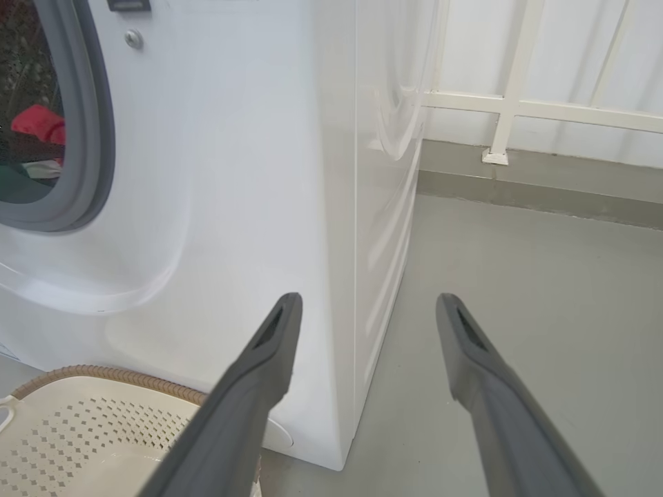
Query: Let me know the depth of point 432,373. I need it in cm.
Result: About 48.5 centimetres.
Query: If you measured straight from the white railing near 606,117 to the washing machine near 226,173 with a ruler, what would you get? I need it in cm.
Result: roughly 96.7 centimetres
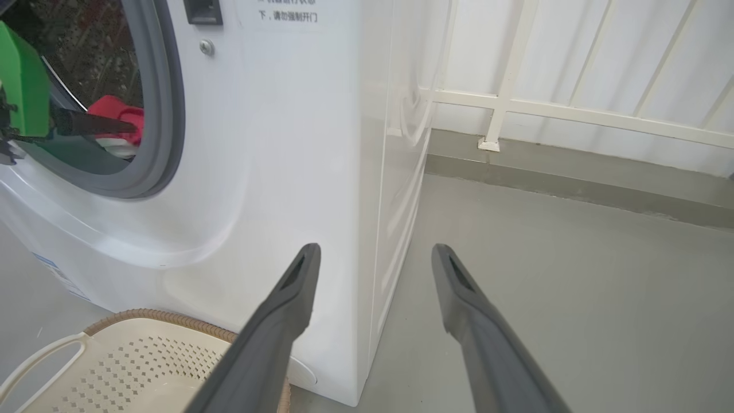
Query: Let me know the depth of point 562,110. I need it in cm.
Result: About 81.3 centimetres.
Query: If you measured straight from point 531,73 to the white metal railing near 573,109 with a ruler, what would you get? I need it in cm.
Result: roughly 16.8 centimetres
